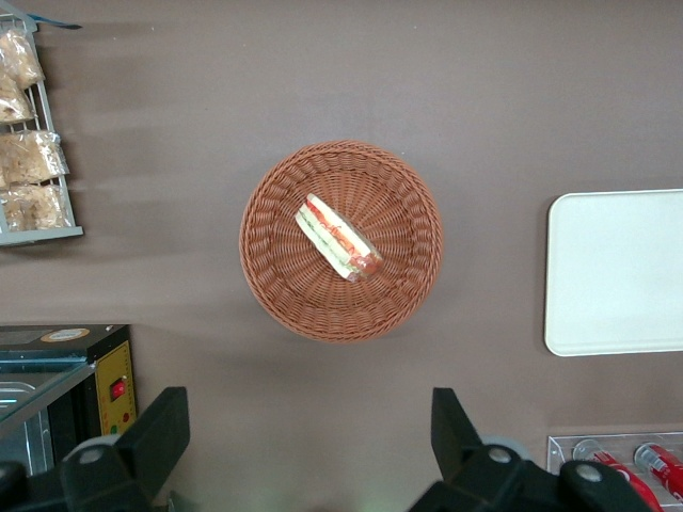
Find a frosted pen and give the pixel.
Not in the image.
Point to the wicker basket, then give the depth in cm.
(288, 272), 61.3 centimetres
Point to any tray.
(616, 272)
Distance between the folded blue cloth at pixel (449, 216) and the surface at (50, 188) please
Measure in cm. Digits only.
Not visible.
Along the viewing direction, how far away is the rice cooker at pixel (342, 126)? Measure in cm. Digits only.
Not visible.
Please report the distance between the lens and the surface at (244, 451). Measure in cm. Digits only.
67.3
